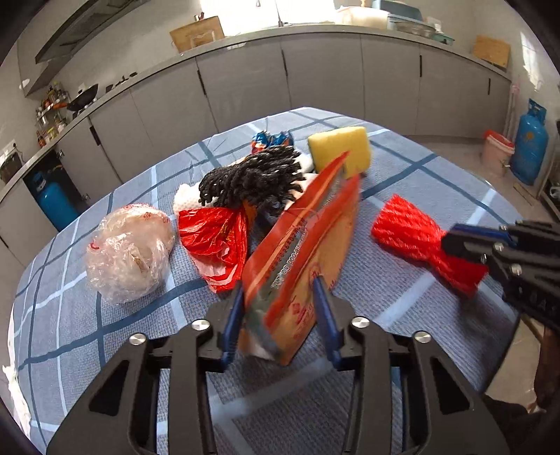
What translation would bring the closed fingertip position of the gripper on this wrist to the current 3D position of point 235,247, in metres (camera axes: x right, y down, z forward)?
(-0.031, -0.021, 0.029)

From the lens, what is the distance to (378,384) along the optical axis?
0.151 feet

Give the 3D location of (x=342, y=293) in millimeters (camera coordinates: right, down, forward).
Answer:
(47, 45, 146)

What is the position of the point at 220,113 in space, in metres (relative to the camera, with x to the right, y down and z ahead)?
(-0.306, -0.629, 1.020)

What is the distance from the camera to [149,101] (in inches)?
34.97

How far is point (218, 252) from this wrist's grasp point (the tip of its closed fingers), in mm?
55

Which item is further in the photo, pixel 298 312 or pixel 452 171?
pixel 452 171

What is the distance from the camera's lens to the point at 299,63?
84.8cm

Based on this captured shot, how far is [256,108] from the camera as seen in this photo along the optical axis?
1022 mm

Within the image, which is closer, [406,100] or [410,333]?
[410,333]

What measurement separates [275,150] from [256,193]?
0.107 ft

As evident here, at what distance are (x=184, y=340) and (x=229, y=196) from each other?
0.374ft

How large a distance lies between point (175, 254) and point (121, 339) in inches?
4.01

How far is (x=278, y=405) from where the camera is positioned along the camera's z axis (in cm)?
9.7

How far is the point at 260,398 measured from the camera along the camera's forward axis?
101mm

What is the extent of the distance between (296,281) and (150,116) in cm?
130.3

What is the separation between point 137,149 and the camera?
3.549 feet

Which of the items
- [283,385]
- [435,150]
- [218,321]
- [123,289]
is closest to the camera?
[218,321]

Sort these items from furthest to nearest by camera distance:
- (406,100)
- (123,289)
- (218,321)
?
(406,100), (123,289), (218,321)

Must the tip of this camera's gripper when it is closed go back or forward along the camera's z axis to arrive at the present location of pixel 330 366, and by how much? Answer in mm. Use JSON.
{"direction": "back", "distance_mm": 20}

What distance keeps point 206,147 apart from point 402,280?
0.36 m

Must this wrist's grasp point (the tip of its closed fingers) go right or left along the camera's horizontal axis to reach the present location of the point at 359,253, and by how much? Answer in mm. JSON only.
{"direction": "right", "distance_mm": 67}

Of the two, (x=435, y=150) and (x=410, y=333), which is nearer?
(x=410, y=333)

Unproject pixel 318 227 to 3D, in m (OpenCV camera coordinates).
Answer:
(0.025, -0.001, 0.131)

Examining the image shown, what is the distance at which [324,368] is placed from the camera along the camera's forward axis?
0.363 feet

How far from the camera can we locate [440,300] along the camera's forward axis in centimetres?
11.9

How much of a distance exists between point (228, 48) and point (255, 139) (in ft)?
3.28
